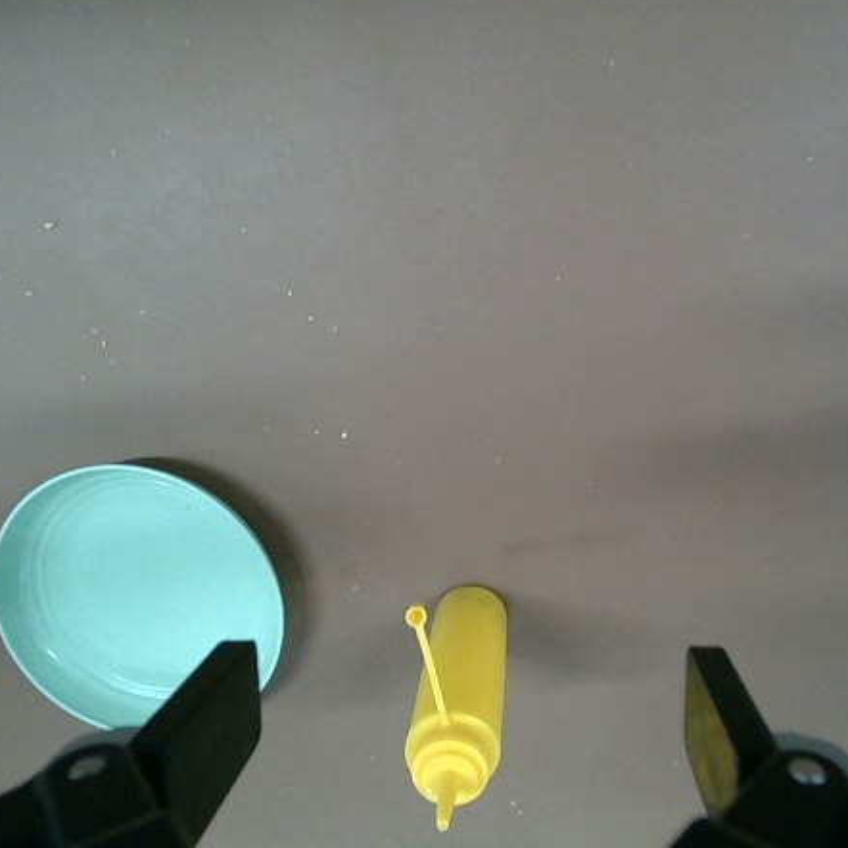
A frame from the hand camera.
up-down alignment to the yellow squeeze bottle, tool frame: down: 13.3 centimeters
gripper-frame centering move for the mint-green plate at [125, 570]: left: 26.1 centimeters and down: 10.2 centimeters
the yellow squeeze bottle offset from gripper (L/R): left: 2.4 centimeters
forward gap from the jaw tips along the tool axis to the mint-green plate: 33.2 centimeters
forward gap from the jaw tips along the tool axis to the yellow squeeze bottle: 17.8 centimeters
